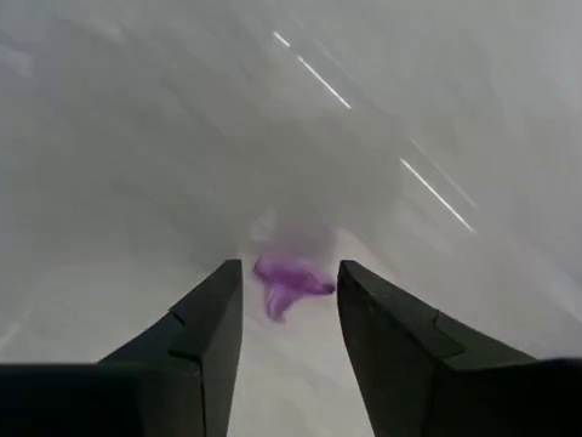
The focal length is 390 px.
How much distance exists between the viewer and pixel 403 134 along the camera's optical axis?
0.108 metres

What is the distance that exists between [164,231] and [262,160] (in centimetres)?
3.2

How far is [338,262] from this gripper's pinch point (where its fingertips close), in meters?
0.015

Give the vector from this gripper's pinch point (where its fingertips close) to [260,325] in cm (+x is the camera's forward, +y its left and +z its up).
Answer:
(1.1, 1.2, -1.5)

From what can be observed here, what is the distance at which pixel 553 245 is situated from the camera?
0.132m

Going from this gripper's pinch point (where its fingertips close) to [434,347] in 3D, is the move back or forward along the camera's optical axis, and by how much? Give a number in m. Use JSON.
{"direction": "back", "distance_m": 0.045}

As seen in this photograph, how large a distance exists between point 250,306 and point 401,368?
0.055 m

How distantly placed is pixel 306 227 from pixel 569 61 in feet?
0.274

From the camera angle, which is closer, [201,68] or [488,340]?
[488,340]

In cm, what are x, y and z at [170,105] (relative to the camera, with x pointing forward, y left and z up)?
(9.3, 2.9, 2.7)

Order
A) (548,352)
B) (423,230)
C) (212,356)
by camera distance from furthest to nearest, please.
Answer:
(548,352) → (423,230) → (212,356)

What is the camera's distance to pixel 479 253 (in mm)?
127

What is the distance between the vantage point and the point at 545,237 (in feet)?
0.426

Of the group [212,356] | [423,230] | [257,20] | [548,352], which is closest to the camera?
[212,356]

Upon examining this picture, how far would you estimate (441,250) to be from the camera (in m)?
0.124

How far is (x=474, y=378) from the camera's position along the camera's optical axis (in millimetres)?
55

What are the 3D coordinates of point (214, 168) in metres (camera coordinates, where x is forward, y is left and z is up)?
(0.100, 0.020, 0.013)

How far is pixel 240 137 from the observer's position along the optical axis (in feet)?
0.325

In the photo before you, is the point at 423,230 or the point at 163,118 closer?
the point at 163,118

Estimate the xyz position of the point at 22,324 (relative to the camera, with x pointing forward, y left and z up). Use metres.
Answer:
(0.104, 0.075, -0.030)

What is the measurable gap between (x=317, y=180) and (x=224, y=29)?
1.72 inches

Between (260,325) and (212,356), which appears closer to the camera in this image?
(212,356)

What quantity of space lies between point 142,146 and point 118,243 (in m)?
0.027

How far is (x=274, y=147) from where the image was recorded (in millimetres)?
102

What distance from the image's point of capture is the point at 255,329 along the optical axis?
0.396ft

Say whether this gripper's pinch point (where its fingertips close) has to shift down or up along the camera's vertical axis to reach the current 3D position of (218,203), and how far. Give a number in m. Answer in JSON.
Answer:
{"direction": "up", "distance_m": 0.022}

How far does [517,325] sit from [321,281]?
0.245 ft
